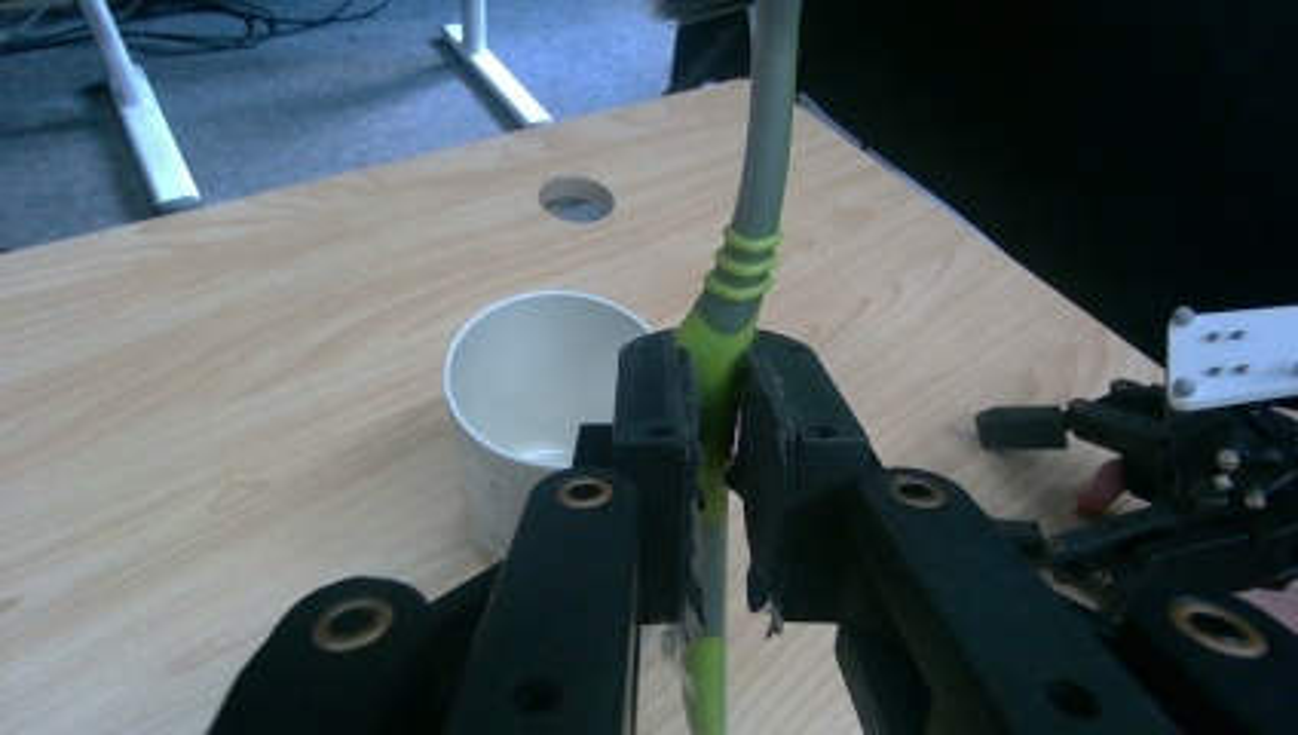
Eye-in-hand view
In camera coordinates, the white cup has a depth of 0.266 m.
